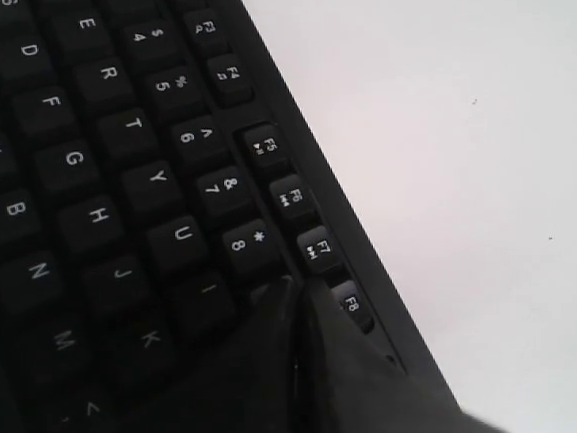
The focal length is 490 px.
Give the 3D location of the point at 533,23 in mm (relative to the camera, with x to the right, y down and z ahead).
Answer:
(127, -100, 254)

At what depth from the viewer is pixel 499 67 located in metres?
0.237

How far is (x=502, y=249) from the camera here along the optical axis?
204 millimetres

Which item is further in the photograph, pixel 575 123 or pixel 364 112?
pixel 575 123

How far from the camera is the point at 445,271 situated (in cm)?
19.3

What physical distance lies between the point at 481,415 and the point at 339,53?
0.501 ft

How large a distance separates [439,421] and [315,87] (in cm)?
16.4

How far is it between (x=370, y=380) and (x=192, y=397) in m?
0.025

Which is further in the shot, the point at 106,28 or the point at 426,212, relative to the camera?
the point at 426,212

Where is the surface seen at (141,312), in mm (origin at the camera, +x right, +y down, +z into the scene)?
(-40, 26, 137)

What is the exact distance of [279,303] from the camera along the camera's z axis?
0.330 feet

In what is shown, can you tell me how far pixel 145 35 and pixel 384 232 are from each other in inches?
4.37

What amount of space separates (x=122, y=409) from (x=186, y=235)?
4.8 centimetres

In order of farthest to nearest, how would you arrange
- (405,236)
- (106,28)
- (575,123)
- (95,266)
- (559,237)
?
(575,123)
(559,237)
(405,236)
(106,28)
(95,266)

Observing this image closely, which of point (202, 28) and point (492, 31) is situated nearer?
point (202, 28)

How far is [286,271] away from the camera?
15.1 centimetres

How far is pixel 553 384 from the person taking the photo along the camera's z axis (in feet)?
0.622

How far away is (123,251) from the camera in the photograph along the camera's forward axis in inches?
5.55

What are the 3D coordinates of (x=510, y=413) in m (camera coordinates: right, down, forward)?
(0.080, 0.071, 0.181)

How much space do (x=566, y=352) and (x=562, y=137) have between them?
0.329 ft

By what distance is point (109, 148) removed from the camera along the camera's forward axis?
14.8cm

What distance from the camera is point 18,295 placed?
129mm

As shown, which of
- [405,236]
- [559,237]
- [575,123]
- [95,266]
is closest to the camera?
[95,266]
